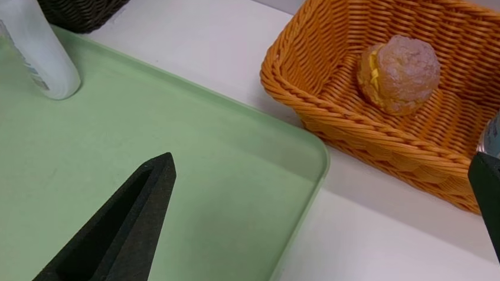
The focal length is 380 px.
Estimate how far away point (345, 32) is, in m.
0.405
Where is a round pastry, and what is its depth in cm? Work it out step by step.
Pixel: (398, 74)
Opposite edges: (363, 94), (438, 57)
Size in the image = sqrt((438 - 363)^2 + (94 - 57)^2) = 84 px
Physical size: about 7.5 cm
Distance = focal length * physical size / size in the image = 380 * 7.5 / 84 = 33.9 cm
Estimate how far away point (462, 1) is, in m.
0.362
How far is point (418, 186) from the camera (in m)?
0.353
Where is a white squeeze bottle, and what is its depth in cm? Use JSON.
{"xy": [22, 31], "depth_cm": 31.0}
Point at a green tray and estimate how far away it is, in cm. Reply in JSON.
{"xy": [84, 162], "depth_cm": 34.6}
